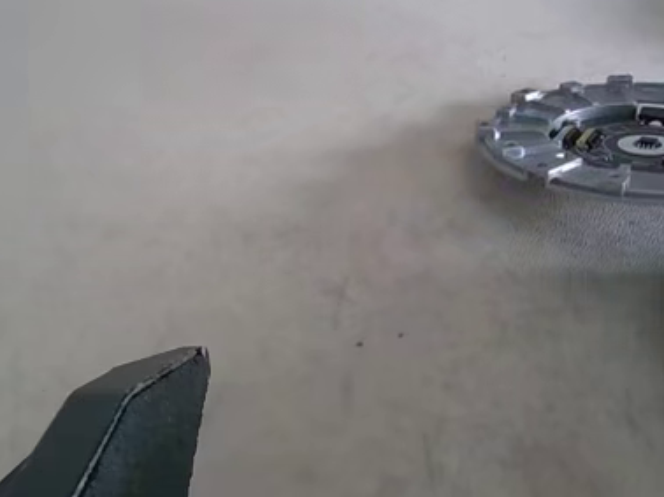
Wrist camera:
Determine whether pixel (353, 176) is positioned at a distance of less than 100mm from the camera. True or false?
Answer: false
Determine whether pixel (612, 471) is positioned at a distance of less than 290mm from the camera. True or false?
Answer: true
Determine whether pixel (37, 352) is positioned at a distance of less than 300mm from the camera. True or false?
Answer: true
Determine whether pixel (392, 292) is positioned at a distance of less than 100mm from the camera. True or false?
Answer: false
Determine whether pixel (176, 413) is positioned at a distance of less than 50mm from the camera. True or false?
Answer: false
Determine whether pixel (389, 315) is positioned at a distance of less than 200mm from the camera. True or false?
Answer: true
